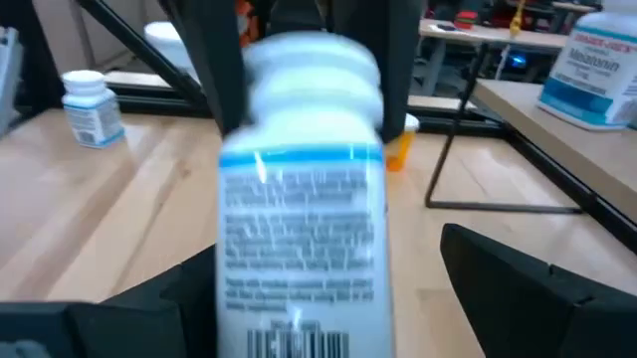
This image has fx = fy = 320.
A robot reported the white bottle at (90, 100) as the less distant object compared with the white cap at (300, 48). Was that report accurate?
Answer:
no
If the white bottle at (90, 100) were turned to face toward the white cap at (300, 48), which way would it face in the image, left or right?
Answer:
right
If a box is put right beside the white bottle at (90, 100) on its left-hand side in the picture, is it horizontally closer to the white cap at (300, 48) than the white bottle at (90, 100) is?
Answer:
no
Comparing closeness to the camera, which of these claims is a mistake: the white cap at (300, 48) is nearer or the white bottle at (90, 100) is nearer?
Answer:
the white bottle is nearer
